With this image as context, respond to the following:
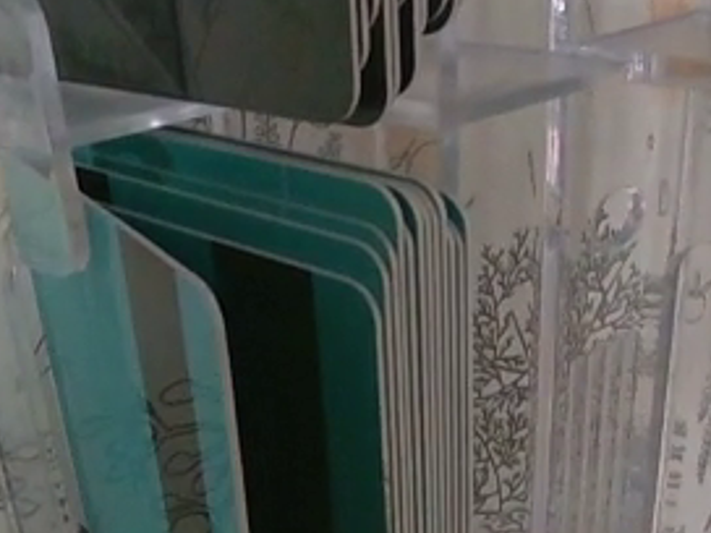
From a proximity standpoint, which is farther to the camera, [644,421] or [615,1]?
[644,421]

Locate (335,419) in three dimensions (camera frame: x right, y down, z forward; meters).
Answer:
(-0.002, 0.013, 0.089)

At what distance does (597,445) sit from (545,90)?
7.8 centimetres

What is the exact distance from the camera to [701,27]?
0.603 feet

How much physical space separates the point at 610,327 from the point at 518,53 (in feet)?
0.198

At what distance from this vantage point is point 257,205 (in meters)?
0.088

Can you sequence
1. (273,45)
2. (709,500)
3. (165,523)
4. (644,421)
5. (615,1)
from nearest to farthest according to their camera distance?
(273,45), (165,523), (615,1), (644,421), (709,500)

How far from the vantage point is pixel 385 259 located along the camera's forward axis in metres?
0.081

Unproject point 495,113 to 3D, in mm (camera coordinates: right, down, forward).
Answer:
(20, -22, 153)

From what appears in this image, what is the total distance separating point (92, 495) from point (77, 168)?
0.048 metres

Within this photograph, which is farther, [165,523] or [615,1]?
[615,1]

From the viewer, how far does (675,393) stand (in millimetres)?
217

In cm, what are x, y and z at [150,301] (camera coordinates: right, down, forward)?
(-1.9, 0.3, 9.5)

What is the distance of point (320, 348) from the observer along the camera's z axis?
8.6 cm

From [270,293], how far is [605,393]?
128mm

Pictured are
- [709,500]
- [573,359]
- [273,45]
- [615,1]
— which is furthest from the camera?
[709,500]

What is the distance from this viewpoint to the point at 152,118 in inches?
3.58

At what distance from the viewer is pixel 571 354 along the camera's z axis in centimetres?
19.1

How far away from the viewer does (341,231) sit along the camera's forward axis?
0.270 feet

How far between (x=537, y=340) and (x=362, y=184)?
11.0 centimetres

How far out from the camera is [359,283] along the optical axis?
0.081 m

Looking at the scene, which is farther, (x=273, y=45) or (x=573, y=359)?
(x=573, y=359)
